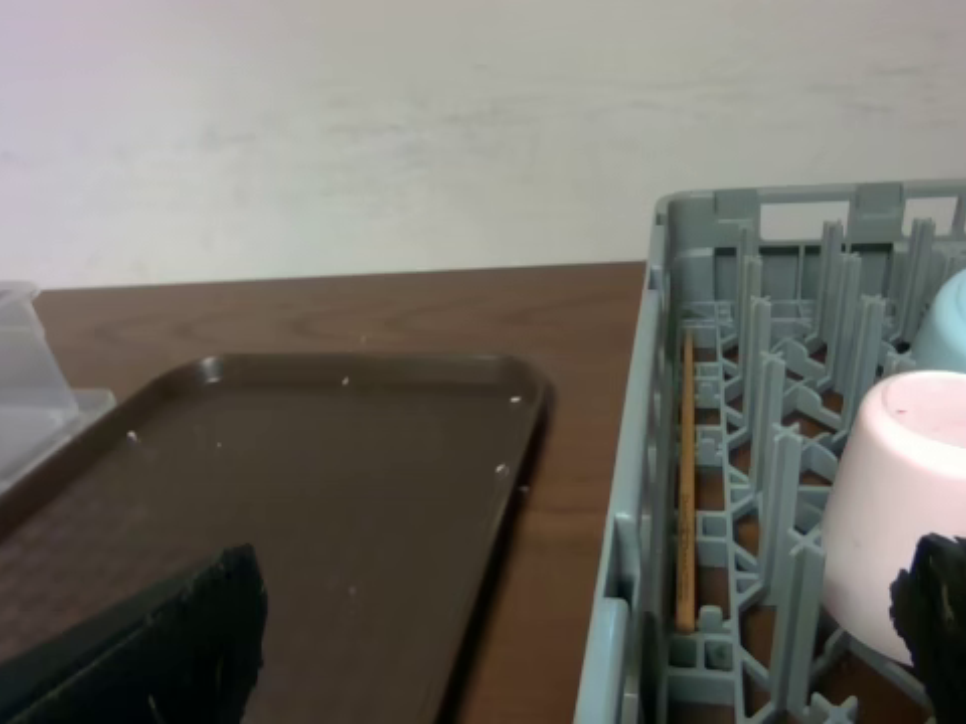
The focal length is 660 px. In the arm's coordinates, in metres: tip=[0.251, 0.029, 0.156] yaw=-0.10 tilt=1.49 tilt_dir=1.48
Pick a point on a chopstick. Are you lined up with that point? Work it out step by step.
Chopstick: at (685, 473)
Going straight down, the gripper lands: below the picture
Gap right in the picture ≈ 0.040 m
Gap up in the picture ≈ 0.196 m
Picture right, in the arm's axes = (cos(yaw), sin(yaw)) = (cos(-0.10), sin(-0.10)) = (0.995, -0.100)
Picture up, in the arm's axes = (-sin(yaw), cos(yaw)) = (0.100, 0.995)
Move = gap right × picture right + gap up × picture up = 0.040 × (0.995, -0.100) + 0.196 × (0.100, 0.995) = (0.059, 0.191) m
Target = tip + move = (0.251, 0.029) + (0.059, 0.191) = (0.310, 0.220) m
Length of the move = √(0.059² + 0.191²) = 0.200 m
Lined up (within 0.02 m)? 0.200 ≥ 0.02, so no
